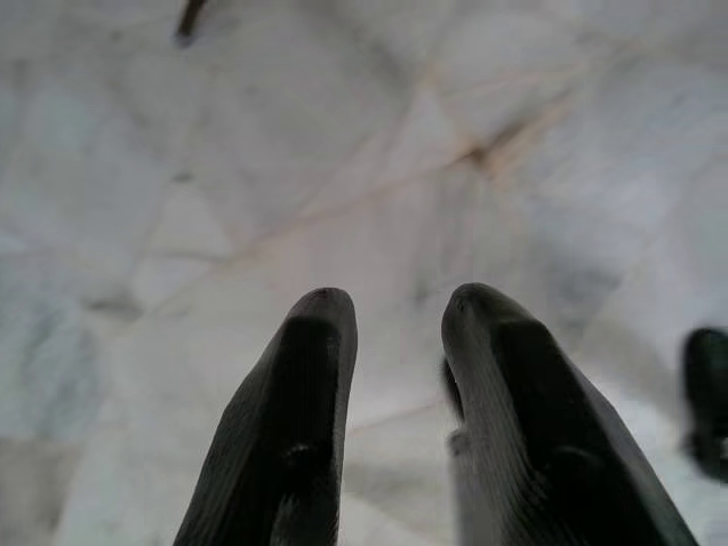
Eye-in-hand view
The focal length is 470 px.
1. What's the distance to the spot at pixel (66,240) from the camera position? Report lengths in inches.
Roughly 32.9 inches
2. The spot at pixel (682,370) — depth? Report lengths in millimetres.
Roughly 593 millimetres
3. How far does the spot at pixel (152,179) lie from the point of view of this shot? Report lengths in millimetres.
Roughly 815 millimetres
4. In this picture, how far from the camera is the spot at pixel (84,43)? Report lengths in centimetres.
Roughly 84.3 centimetres
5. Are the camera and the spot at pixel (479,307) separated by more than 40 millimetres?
Yep
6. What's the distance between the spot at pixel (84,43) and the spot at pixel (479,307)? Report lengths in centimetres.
Roughly 101.6 centimetres
